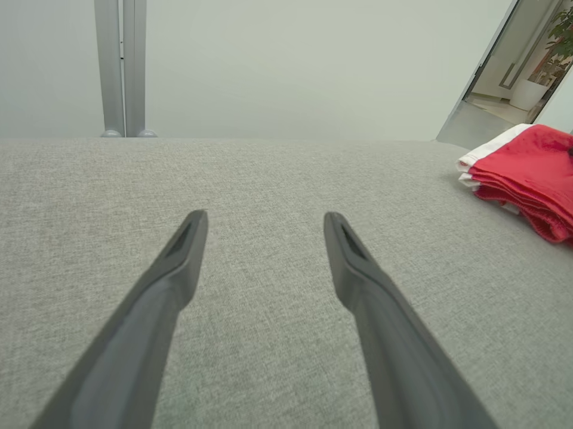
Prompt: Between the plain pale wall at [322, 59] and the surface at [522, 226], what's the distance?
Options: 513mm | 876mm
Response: 513mm

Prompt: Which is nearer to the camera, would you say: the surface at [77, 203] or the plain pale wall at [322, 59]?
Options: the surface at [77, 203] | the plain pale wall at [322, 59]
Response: the surface at [77, 203]

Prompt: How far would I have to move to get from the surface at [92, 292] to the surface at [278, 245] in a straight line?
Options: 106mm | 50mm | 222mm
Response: 106mm

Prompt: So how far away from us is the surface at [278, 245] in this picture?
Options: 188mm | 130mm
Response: 188mm

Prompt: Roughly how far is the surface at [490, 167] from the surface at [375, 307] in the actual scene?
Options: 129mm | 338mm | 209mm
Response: 338mm

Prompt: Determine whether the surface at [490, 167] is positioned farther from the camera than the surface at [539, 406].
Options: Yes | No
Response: Yes

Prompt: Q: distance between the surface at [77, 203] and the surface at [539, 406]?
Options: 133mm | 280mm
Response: 280mm

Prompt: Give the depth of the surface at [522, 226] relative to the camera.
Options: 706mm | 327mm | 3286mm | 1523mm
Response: 327mm

